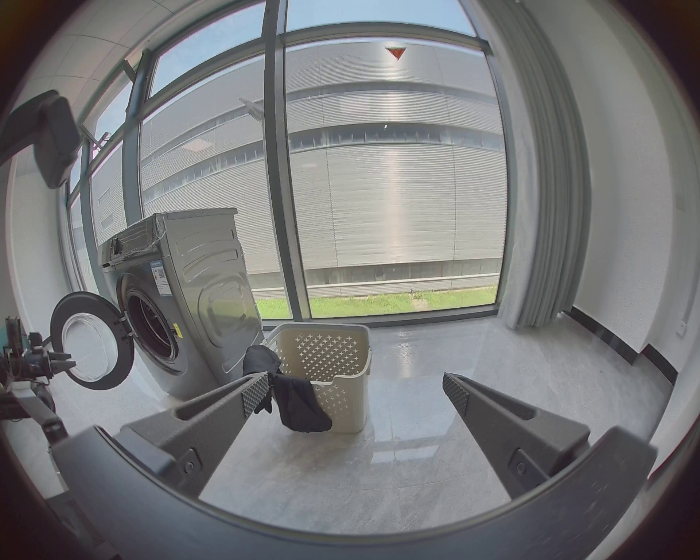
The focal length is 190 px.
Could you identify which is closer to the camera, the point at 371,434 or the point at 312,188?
the point at 371,434

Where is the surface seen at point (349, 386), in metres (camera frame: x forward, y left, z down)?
(0.479, 0.003, 0.295)

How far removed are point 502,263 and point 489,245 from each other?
19.3 cm

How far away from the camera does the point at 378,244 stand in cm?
112.2

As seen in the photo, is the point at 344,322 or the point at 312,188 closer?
the point at 312,188

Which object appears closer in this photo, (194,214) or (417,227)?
(194,214)

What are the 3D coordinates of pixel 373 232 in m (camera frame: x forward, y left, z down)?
(1.097, -0.133, -0.276)

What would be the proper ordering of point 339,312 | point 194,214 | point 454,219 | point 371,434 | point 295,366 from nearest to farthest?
point 194,214 < point 371,434 < point 295,366 < point 454,219 < point 339,312

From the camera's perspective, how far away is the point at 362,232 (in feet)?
3.602

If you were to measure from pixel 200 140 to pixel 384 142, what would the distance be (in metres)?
1.219

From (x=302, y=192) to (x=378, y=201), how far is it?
1.455 feet

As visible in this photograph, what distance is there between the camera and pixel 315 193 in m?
1.025

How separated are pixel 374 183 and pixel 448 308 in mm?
989

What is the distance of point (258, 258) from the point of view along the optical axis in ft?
3.777

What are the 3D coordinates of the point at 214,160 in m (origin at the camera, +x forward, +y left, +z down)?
(0.927, 0.878, -0.767)

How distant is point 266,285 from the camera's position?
48.69 inches

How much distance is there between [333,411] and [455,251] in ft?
3.695

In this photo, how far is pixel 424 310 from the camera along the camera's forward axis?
128.9cm

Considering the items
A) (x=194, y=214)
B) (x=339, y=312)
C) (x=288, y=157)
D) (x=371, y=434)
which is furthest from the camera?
(x=339, y=312)

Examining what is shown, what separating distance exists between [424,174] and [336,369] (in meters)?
1.128

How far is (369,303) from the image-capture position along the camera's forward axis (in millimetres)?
1271

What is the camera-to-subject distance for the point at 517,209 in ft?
2.761

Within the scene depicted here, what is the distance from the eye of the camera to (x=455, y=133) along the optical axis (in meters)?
0.863
